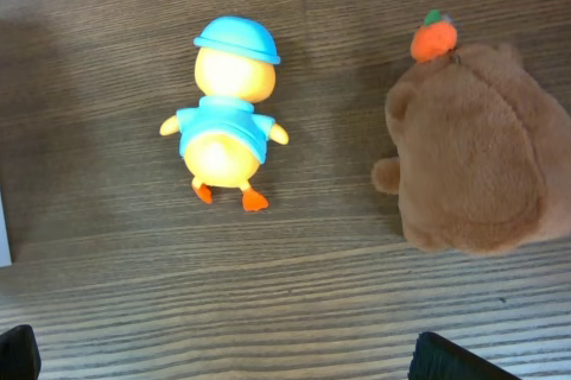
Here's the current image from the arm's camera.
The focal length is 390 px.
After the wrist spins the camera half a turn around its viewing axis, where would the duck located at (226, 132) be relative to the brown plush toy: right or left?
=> Right
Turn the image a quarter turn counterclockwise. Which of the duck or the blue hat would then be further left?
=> The blue hat
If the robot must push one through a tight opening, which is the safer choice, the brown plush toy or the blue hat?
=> The blue hat
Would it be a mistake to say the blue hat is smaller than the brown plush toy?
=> No
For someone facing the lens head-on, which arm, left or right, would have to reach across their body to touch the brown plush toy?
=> Right
